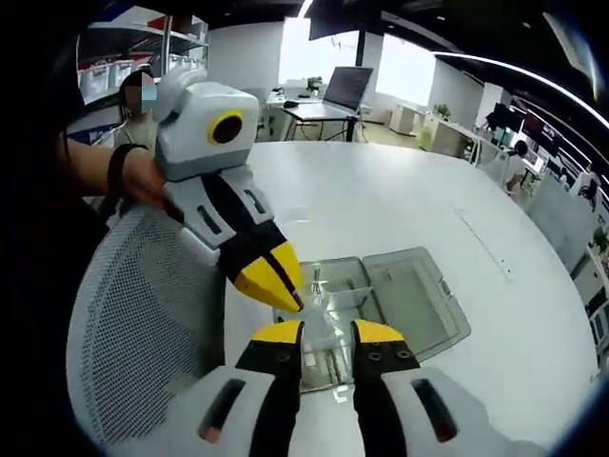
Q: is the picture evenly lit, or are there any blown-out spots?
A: it's mostly bright, but the windows at the back are blown out and the corners go dark.
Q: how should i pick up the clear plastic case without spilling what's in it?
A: close the lid first, then keep it level and grip it gently by the sides.
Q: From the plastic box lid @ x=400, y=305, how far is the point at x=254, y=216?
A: 20.7 cm.
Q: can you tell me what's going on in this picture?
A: a hand-held gripper with yellow tips is reaching over an open clear plastic case on a white table, with another gripper in view and an office behind.
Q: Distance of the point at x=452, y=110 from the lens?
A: 406.0 cm.
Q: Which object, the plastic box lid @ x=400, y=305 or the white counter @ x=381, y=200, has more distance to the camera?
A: The white counter.
